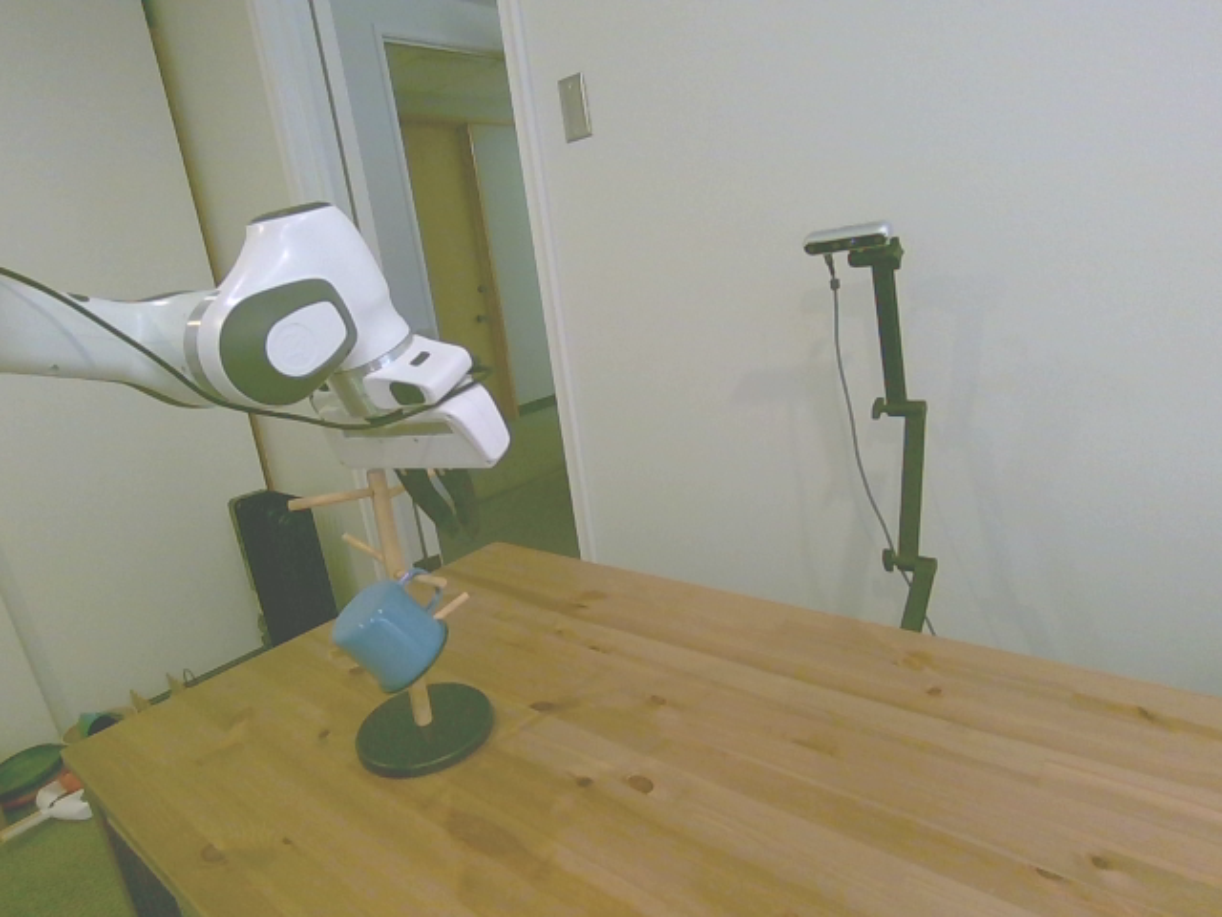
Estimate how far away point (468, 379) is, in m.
0.67
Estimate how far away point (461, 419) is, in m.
0.65
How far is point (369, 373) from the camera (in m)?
0.64
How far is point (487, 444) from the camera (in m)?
0.67
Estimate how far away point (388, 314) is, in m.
0.65
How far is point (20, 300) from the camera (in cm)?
51.3
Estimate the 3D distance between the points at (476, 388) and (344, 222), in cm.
17.1
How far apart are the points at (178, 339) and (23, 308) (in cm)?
9.3
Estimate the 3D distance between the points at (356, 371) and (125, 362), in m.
0.17
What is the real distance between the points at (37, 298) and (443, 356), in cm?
28.8
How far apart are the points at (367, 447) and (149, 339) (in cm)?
20.9
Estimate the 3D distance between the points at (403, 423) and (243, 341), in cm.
18.1
